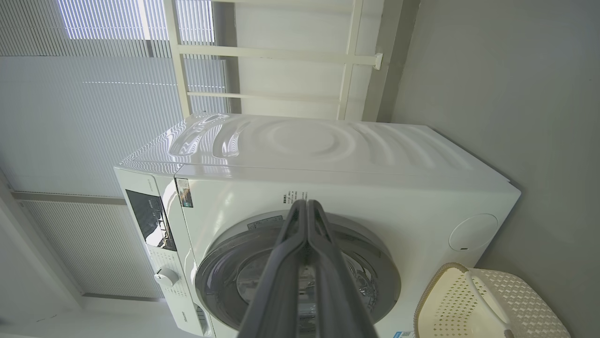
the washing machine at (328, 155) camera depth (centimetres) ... 48.8
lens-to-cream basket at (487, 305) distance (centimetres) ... 34.2
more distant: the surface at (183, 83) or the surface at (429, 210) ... surface at (183, 83)
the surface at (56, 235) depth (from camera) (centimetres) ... 164.4
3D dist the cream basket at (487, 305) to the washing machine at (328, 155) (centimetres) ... 36.0
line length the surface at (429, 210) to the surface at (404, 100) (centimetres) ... 57.1
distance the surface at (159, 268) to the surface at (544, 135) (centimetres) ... 81.7
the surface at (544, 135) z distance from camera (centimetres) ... 37.8
